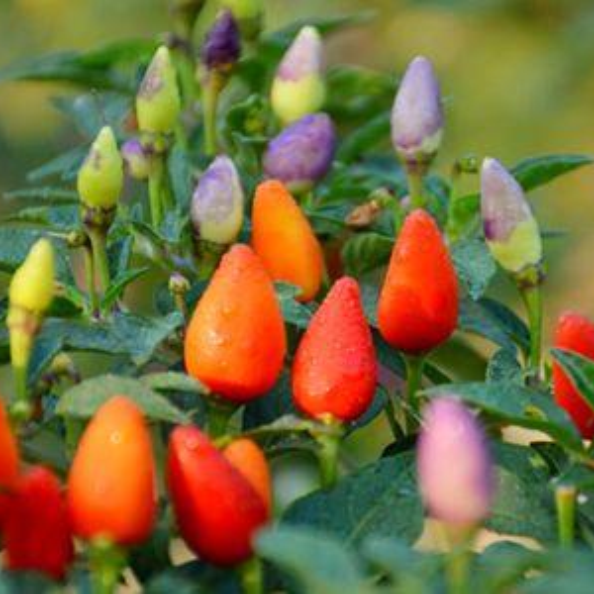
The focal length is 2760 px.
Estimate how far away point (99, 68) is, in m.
0.630
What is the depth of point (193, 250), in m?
0.519
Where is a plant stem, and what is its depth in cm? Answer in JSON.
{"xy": [533, 327], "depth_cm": 49.3}
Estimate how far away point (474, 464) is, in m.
0.402
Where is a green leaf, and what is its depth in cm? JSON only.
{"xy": [515, 408], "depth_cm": 44.6}
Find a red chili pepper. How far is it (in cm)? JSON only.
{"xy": [236, 329], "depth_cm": 46.0}
